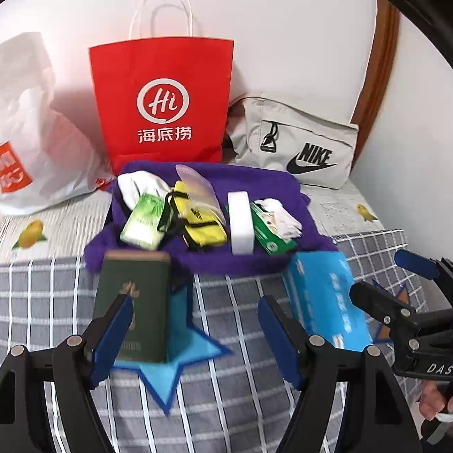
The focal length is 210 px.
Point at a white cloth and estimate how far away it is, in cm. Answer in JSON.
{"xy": [140, 185], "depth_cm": 31.8}
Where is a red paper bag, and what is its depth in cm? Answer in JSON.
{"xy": [164, 105], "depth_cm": 30.2}
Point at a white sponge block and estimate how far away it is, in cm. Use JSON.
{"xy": [241, 223], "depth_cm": 27.9}
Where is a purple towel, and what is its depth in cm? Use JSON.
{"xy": [269, 185], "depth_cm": 40.2}
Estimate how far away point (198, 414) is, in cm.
18.4
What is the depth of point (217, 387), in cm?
20.6
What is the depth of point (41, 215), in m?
0.338
